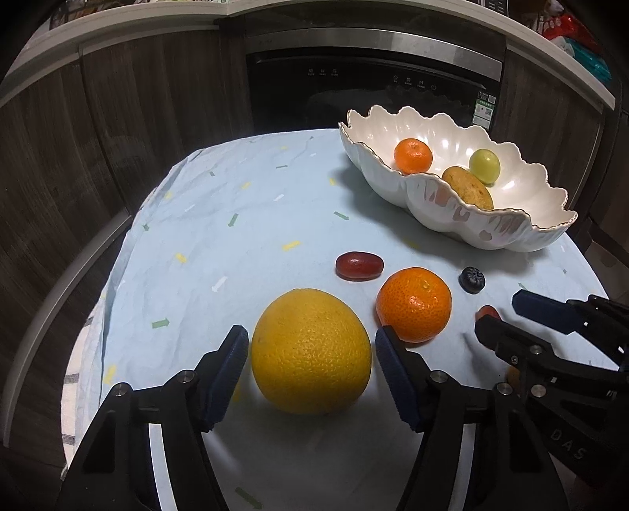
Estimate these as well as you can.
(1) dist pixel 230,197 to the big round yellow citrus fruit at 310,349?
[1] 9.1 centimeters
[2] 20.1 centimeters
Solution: [2] 20.1 centimeters
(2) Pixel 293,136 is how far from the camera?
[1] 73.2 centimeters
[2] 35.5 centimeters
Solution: [2] 35.5 centimeters
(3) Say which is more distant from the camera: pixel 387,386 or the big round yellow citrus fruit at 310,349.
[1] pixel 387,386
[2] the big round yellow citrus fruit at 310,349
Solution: [1] pixel 387,386
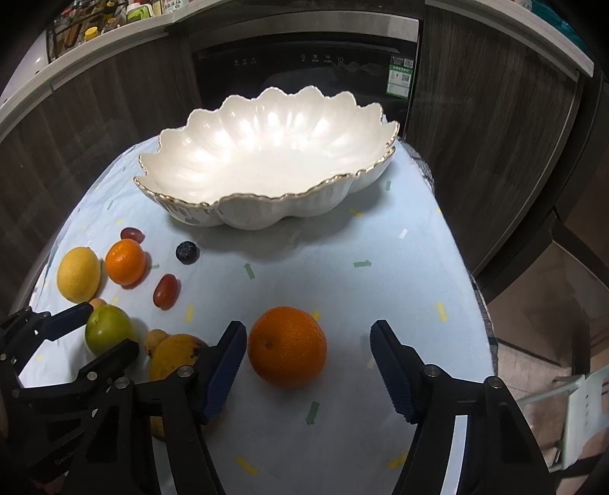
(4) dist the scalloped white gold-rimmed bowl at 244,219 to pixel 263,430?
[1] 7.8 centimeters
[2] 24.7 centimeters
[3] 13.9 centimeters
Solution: [3] 13.9 centimeters
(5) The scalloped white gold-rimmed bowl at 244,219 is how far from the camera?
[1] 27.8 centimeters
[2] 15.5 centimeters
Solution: [2] 15.5 centimeters
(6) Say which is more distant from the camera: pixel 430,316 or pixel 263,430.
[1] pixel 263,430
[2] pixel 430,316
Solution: [2] pixel 430,316
